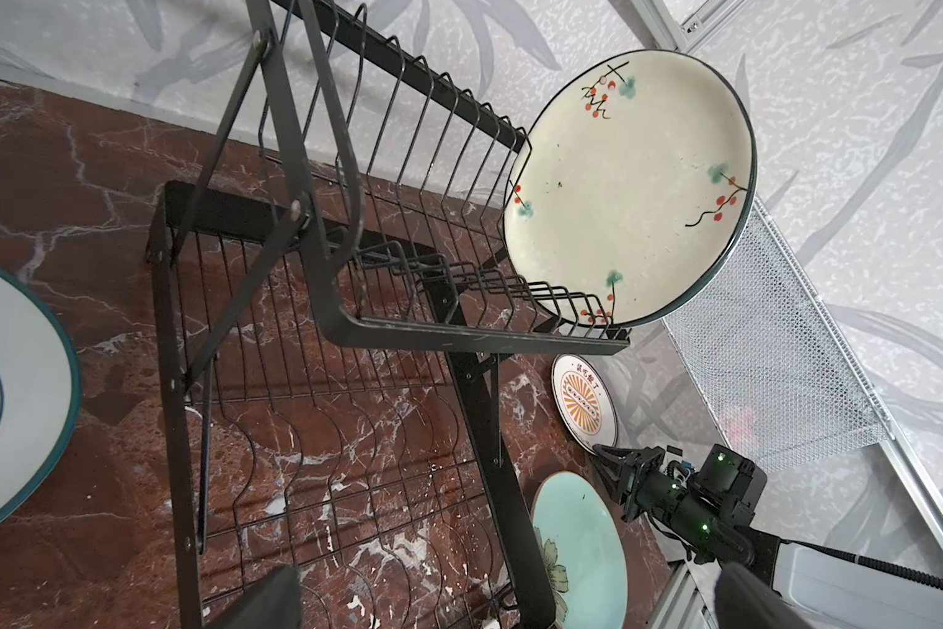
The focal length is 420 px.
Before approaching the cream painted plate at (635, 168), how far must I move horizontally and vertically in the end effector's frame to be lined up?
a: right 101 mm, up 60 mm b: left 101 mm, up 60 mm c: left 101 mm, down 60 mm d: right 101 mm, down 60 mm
a: right 101 mm, up 60 mm
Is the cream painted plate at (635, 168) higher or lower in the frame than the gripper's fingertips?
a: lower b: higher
b: higher
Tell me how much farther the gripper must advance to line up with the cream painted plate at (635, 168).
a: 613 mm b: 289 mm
b: 289 mm
